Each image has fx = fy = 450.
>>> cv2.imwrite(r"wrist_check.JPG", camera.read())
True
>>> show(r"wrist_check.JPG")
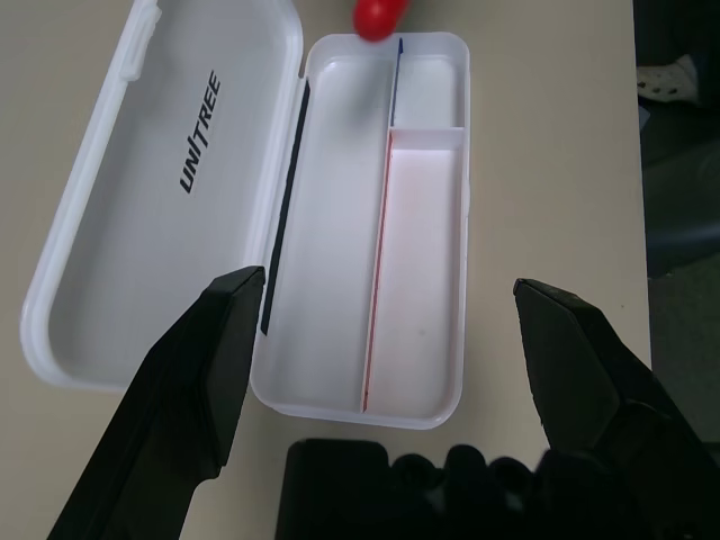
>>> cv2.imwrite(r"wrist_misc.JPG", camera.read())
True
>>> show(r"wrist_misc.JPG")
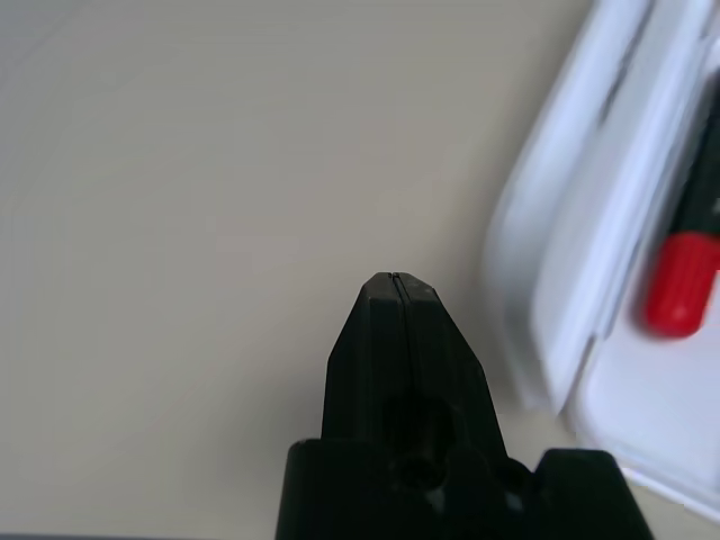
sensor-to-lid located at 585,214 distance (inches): 6
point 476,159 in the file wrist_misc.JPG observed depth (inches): 7
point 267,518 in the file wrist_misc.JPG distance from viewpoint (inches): 6
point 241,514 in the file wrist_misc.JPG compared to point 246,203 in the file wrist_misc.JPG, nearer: point 241,514 in the file wrist_misc.JPG
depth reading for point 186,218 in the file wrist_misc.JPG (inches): 8
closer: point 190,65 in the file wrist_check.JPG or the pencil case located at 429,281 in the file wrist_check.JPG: point 190,65 in the file wrist_check.JPG
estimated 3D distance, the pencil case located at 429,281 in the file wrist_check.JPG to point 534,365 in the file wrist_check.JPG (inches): 4
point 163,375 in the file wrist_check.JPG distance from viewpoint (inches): 3
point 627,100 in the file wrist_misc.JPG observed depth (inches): 6
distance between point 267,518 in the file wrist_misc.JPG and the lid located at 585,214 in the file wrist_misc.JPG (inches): 6
